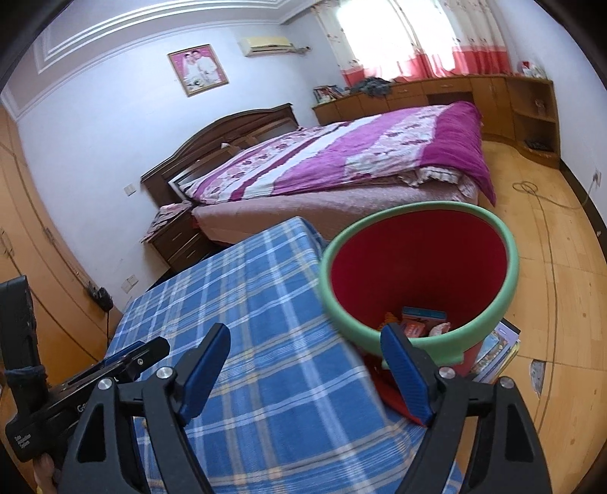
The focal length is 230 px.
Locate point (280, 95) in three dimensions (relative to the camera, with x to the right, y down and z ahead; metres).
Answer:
(-0.318, -2.274, 2.529)

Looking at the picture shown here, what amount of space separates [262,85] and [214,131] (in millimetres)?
1034

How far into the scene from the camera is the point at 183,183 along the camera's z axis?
182.5 centimetres

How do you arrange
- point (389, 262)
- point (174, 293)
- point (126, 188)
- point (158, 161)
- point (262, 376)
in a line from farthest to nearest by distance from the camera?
point (158, 161) → point (126, 188) → point (174, 293) → point (389, 262) → point (262, 376)

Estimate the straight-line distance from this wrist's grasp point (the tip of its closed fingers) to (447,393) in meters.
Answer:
0.085

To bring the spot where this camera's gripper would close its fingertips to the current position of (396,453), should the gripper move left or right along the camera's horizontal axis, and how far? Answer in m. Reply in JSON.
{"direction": "right", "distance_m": 0.071}

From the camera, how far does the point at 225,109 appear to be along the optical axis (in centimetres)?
205.0

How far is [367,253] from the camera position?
355 mm

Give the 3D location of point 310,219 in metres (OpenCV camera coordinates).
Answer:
(0.025, -0.174, 0.890)

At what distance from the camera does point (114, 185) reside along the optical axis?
1436 mm

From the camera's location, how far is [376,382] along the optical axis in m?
0.233

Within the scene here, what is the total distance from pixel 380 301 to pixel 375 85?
3.025 metres

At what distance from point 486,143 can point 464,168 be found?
7.425 feet

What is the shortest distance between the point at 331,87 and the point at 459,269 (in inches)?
142.11

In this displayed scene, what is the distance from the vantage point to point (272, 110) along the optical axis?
7.973 feet

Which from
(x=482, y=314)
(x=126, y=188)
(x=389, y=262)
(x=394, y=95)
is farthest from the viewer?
(x=394, y=95)

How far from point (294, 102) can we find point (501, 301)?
136.51 inches

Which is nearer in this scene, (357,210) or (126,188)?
(357,210)

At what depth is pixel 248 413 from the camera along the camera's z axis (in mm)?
203

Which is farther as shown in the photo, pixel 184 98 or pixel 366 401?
pixel 184 98

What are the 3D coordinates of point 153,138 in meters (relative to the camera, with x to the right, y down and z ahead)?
(-1.406, -1.176, 1.602)

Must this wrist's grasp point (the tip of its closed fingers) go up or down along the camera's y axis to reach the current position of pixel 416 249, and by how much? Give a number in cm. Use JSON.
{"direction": "up", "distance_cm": 6.0}

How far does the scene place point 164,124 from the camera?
163.9 cm

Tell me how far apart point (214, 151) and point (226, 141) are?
0.617 feet

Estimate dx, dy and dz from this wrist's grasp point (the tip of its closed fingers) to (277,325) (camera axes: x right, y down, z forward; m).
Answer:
(-0.035, 0.042, 0.161)

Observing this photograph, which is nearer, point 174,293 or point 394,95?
point 174,293

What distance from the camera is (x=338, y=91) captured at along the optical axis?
2755mm
